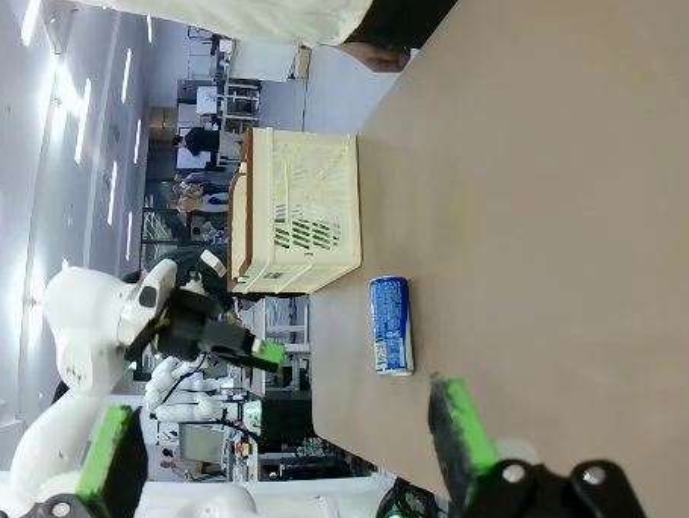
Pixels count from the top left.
distance camera to the surface at (474, 193) (centimetres):
60.7
depth to the surface at (480, 302) (centimetres):
58.8
the surface at (277, 199) or the surface at (330, 461) farther away:
surface at (330, 461)
Euclidean distance the surface at (330, 461) to the surface at (277, 199) (centimetres):
249.9
estimated depth of the surface at (40, 187) (centimetres):
352.3
the surface at (607, 255) depth (from camera) (centimetres):
39.8
